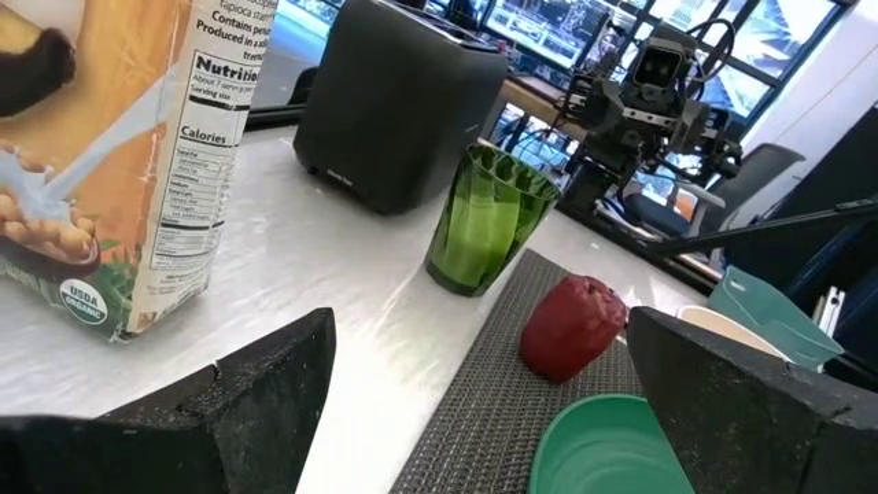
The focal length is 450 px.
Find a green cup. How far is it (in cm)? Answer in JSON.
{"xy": [504, 196], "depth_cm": 35.0}
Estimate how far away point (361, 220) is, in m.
0.439
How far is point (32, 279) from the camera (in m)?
0.223
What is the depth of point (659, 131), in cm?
52.9
